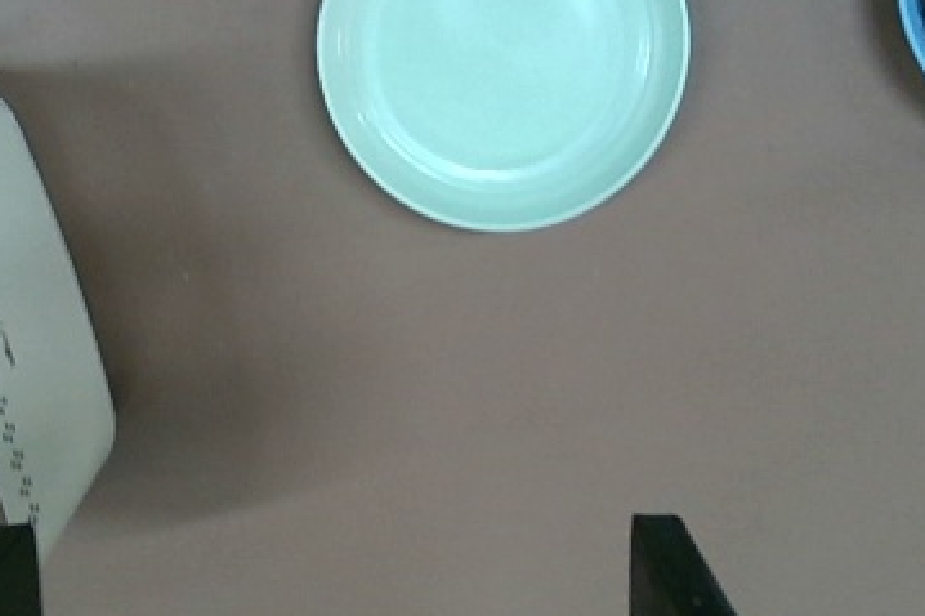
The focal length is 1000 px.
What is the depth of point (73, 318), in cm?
53.6
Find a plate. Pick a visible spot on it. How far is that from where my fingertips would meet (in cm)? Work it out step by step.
Where the fingertips would meet: at (342, 540), depth ≈ 16.4 cm
Plate: at (503, 29), depth ≈ 54.8 cm
Forward = object depth − fingertip depth = 54.8 − 16.4 = 38.4 cm
Right of the fingertips ≈ 6.4 cm
Down from the fingertips ≈ -13.5 cm
Distance = √(forward² + right² + down²) = √(38.4² + 6.4² + (-13.5)²) = 41.2 cm
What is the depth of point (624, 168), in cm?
55.1
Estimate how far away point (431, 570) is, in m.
0.609
